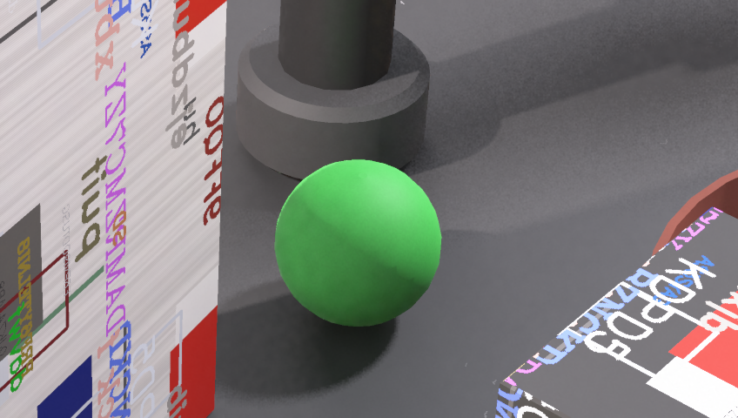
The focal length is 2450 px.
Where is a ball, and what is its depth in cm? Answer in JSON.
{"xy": [358, 243], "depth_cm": 80.4}
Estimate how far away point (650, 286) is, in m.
0.622
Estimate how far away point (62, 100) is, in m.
0.641
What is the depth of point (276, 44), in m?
0.915
